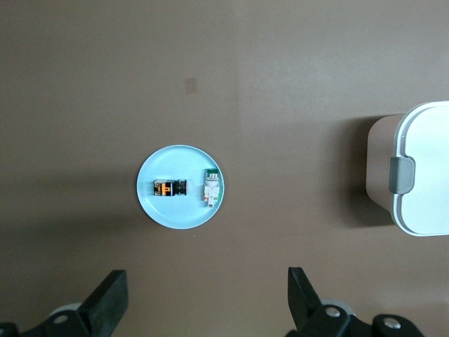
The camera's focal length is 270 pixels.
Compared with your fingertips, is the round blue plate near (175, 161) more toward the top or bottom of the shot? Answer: top
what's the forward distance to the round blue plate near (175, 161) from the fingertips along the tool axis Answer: 426 millimeters
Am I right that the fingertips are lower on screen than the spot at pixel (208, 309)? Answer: no
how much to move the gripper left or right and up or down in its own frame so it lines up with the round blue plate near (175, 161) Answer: 100 millimeters left, 46 millimeters up
